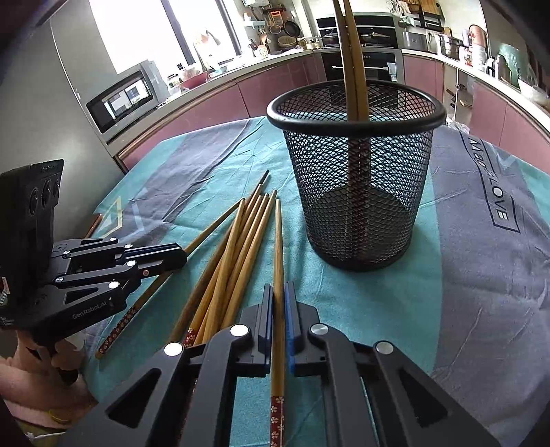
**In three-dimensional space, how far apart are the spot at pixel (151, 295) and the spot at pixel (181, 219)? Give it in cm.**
About 9.0 cm, straight-line.

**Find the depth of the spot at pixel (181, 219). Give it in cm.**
About 21.3 cm from the camera.

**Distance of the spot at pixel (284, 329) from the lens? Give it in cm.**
Looks like 11.3 cm.

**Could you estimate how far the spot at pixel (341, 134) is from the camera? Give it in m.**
0.061 m from the camera.

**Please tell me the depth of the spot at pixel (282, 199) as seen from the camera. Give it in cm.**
Estimated at 19.0 cm.

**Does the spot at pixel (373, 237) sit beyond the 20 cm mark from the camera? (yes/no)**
No

